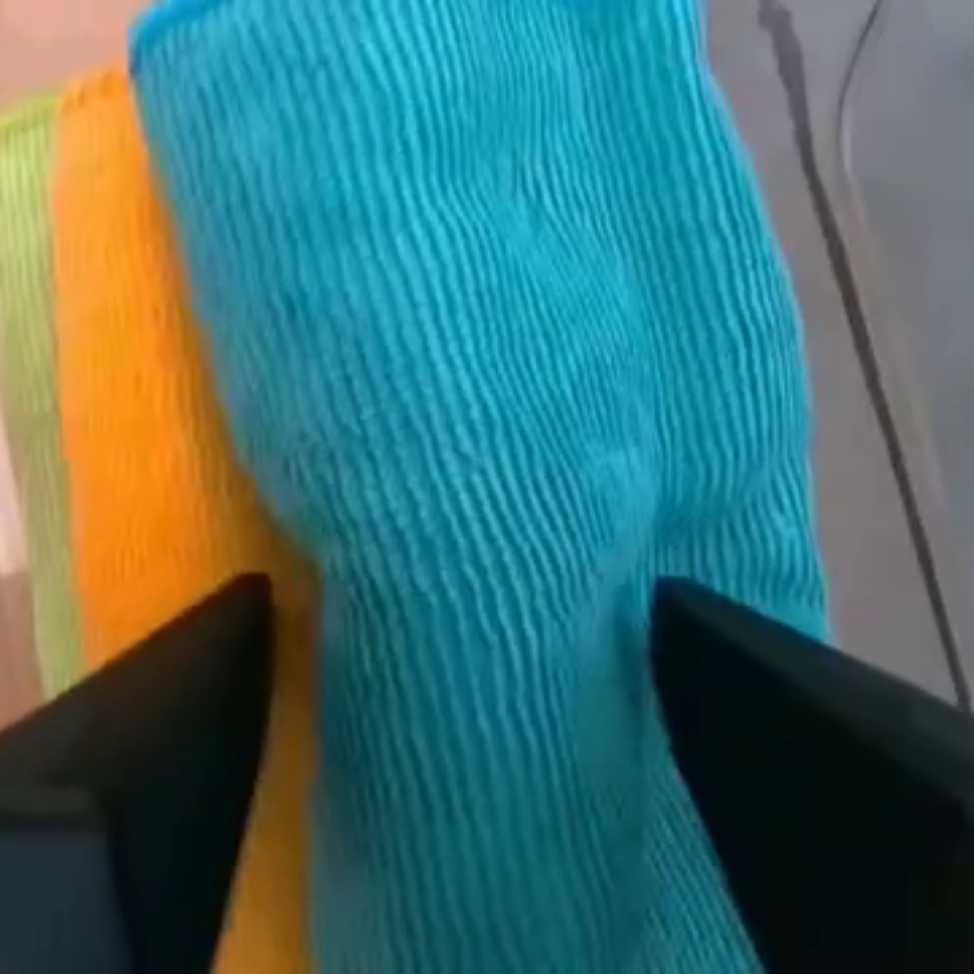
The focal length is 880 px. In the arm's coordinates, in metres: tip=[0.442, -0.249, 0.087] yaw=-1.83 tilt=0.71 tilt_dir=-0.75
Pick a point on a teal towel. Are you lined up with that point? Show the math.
Teal towel: at (445, 380)
Going straight down, the gripper lands at: (452, 640)
Gap right in the picture ≈ -0.012 m
Gap up in the picture ≈ 0.024 m
Picture right, in the arm's axes = (cos(yaw), sin(yaw)) = (cos(-1.83), sin(-1.83)) = (-0.256, -0.967)
Picture up, in the arm's axes = (-sin(yaw), cos(yaw)) = (0.967, -0.256)
Move = gap right · picture right + gap up · picture up = -0.012 · (-0.256, -0.967) + 0.024 · (0.967, -0.256) = (0.026, 0.005) m
Target = tip + move = (0.442, -0.249) + (0.026, 0.005) = (0.468, -0.244) m
Distance to move = √(0.026² + 0.005²) = 0.026 m
Lined up (within 0.02 m)? 0.026 ≥ 0.02, so no
